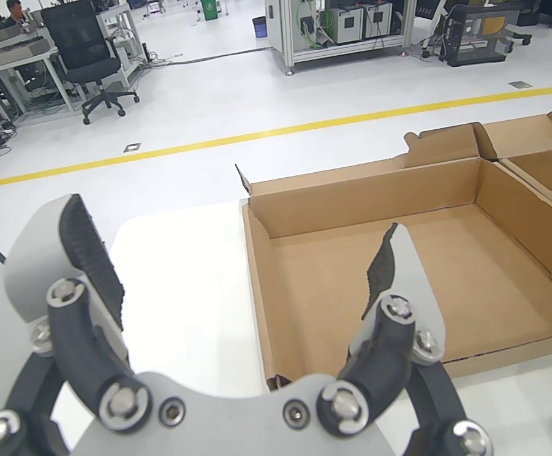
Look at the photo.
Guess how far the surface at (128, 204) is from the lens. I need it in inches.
Maybe 65.6 in.
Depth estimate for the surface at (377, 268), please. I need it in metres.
I'd say 0.120 m.
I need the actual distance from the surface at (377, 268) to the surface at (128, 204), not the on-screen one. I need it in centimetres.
Roughly 180.8 cm in a straight line.
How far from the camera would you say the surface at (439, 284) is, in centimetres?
Looks like 34.3 cm.
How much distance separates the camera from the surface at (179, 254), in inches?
Roughly 16.3 in.
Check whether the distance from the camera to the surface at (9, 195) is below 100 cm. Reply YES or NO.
NO
